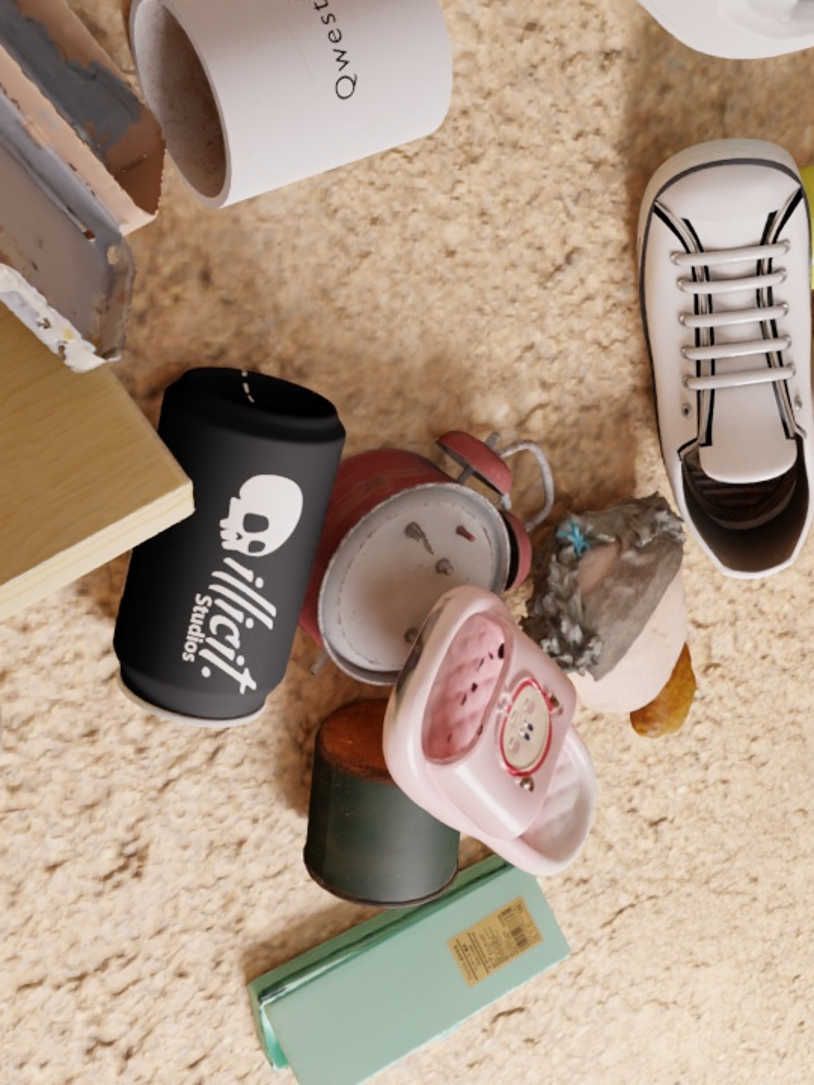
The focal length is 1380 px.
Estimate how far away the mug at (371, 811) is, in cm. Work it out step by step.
Opposite edges: (381, 698), (381, 908)
True size parallel to the image plane: about 11.3 cm
Apparent size = 908 - 698 = 210 px
Depth = focal length * true size / apparent size = 1380 * 11.3 / 210 = 74.3 cm
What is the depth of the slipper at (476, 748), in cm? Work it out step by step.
Opposite edges: (489, 591), (490, 849)
True size parallel to the image plane: about 12.8 cm
Apparent size = sqrt((490 - 489)^2 + (849 - 591)^2) = 258 px
Depth = focal length * true size / apparent size = 1380 * 12.8 / 258 = 68.5 cm
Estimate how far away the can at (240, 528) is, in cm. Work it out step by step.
Opposite edges: (261, 372), (188, 723)
True size parallel to the image plane: about 16.0 cm
Apparent size = sqrt((261 - 188)^2 + (723 - 372)^2) = 359 px
Depth = focal length * true size / apparent size = 1380 * 16.0 / 359 = 61.5 cm
